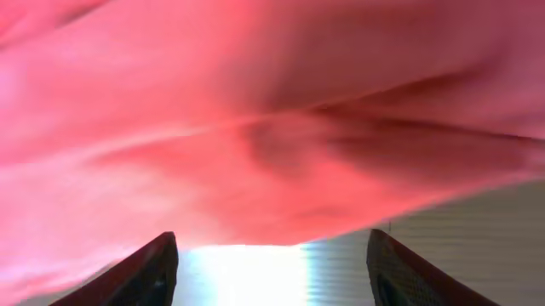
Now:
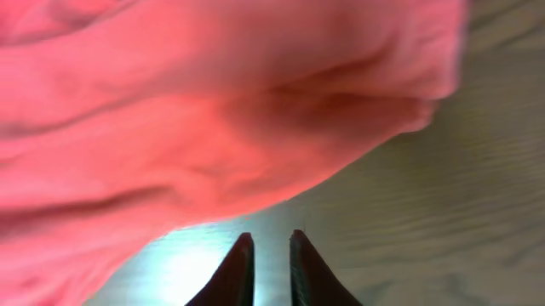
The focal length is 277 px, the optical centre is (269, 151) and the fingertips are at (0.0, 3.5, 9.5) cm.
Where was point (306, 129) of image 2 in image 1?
[355, 166]
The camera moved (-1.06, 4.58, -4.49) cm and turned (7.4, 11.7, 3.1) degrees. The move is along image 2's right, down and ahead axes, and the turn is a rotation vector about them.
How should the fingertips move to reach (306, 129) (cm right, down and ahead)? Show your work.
Same point in image 1: (355, 166)
Lens distortion: small
With the camera's turn undone = (355, 166) rotated by (-7.4, -11.7, -3.1) degrees = (298, 198)
Parallax in y = 198 - 129 = 69 px
Pixels from centre = 198 - 151 = 47 px
Depth = (focal length * move down - pixels from centre * move ahead) / parallax = (277 * 4.58 - 47 * (-4.49)) / 69 = (1268.66 - (-211.03)) / 69 = 1479.69 / 69 = 21.4 cm
Right of the camera = (x - centre x) * depth / focal length = (306 - 269) * 21.4 / 277 = 2.9 cm
Down from the camera = (y - centre y) * depth / focal length = (129 - 151) * 21.4 / 277 = -1.7 cm
Offset = (right, down, depth) - fingertips = (2.9, -1.7, 21.4) - (0.0, 3.5, 9.5) = (2.9, -5.2, 11.9) cm
Would the fingertips close on that exact spot? no
